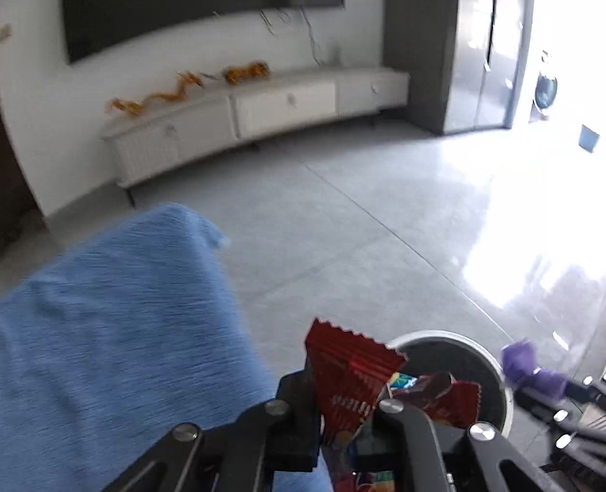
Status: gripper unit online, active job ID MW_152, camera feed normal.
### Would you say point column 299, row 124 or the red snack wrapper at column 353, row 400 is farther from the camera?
point column 299, row 124

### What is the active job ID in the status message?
The active job ID is MW_152.

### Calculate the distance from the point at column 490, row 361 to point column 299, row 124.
around 1.49 m

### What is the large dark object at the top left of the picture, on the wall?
It is a wall-mounted television.

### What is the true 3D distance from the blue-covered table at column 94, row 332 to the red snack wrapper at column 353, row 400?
around 0.28 m

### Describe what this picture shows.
A gripper is working in a bright living room with a grey tiled floor, a long low cabinet along the wall and a blue cloth in the foreground.

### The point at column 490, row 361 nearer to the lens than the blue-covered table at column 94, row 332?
no

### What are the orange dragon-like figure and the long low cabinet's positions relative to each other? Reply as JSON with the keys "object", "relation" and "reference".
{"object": "orange dragon-like figure", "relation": "on", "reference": "long low cabinet"}

